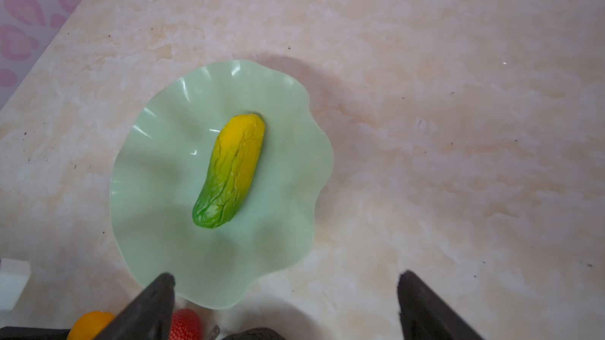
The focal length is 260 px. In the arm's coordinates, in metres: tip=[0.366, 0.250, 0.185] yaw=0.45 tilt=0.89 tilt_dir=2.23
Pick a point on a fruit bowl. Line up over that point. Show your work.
Fruit bowl: pixel (215, 261)
Where the gripper would land: (323, 265)
Gap right in the picture ≈ -0.099 m
Gap up in the picture ≈ 0.004 m
Picture right, in the arm's axes = (cos(yaw), sin(yaw)) = (cos(0.45), sin(0.45)) = (0.900, 0.435)
Picture up, in the arm's axes = (-sin(yaw), cos(yaw)) = (-0.435, 0.900)
Move = gap right × picture right + gap up × picture up = -0.099 × (0.900, 0.435) + 0.004 × (-0.435, 0.900) = (-0.091, -0.039) m
New position = tip + move = (0.366, 0.250) + (-0.091, -0.039) = (0.275, 0.211) m
Length of the move = √((-0.091)² + (-0.039)²) = 0.099 m
Lined up before moving (within 0.02 m)? 0.099 ≥ 0.02, so no
